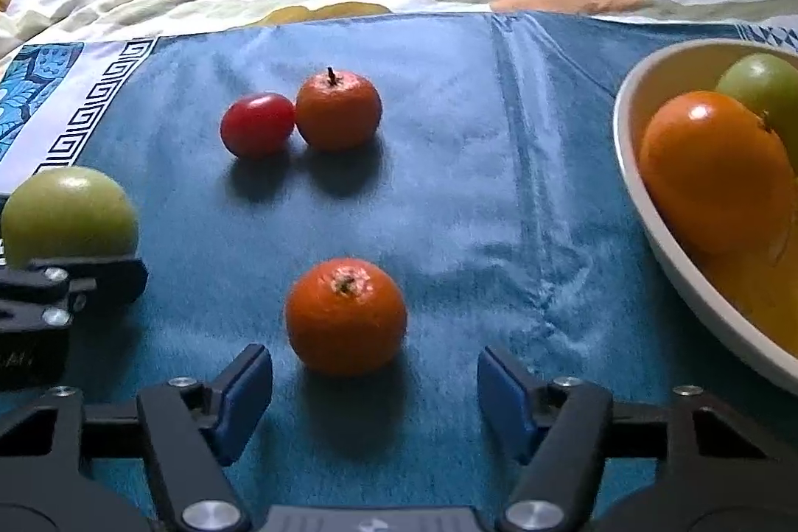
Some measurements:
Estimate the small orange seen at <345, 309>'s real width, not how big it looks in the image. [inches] 1.4 inches
